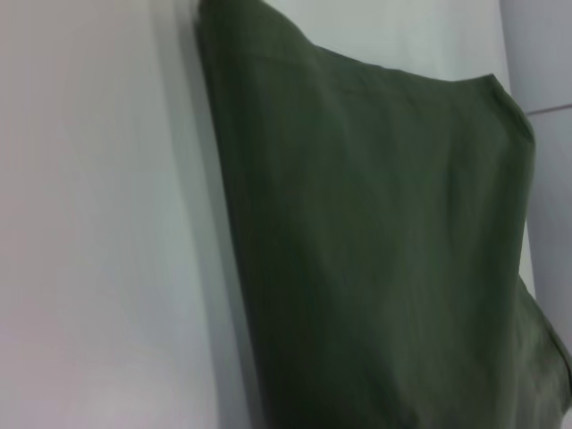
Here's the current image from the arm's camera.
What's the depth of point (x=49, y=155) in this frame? 12.2 cm
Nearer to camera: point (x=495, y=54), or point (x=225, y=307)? Point (x=225, y=307)
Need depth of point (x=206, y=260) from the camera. 16.4 cm
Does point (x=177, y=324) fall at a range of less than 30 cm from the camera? Yes
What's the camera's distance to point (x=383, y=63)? 30.8 cm
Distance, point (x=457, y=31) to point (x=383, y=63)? 19.1 cm
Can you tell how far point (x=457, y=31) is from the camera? 46.1 cm
